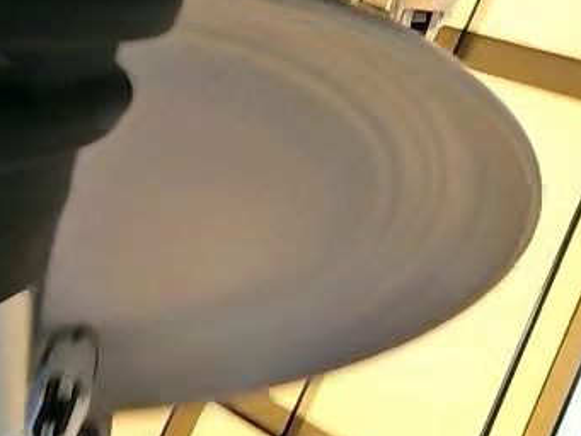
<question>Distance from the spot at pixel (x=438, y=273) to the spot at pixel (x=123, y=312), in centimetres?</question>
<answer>10.3 cm</answer>
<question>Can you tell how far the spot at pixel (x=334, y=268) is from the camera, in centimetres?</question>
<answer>17.4 cm</answer>
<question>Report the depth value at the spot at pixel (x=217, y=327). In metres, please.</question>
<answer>0.191 m</answer>
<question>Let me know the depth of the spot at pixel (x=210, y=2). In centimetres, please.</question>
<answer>7.8 cm</answer>
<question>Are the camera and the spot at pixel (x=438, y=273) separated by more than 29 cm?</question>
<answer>No</answer>
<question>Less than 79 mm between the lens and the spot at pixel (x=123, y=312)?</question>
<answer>No</answer>
